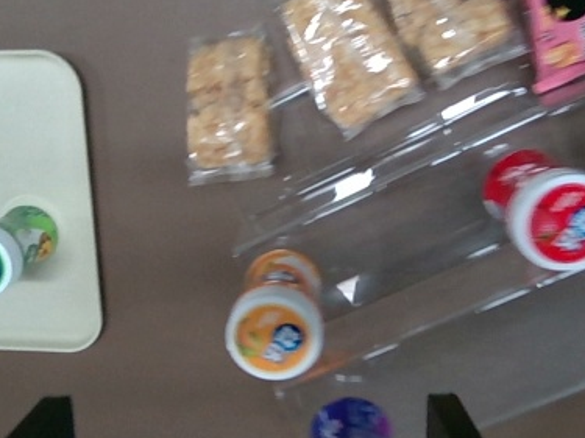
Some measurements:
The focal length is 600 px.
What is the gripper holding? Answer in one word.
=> Nothing
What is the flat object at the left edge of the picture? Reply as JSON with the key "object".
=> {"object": "tray"}
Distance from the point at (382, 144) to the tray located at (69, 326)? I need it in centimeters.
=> 32.3
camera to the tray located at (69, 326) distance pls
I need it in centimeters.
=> 54.7
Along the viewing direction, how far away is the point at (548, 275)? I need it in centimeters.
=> 35.6
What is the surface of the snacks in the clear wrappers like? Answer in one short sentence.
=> They look bumpy and grainy.
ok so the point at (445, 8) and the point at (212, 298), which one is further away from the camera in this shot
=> point at (212, 298)
